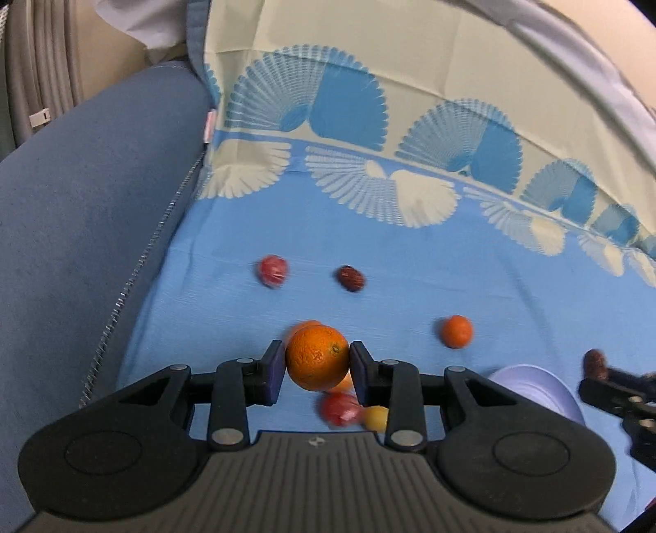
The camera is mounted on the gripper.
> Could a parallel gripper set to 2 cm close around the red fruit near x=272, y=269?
no
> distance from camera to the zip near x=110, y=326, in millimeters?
approx. 220 mm
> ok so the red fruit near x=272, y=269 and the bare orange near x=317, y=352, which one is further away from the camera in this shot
the red fruit
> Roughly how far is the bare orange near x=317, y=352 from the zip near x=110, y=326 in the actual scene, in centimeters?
approx. 19.8 cm
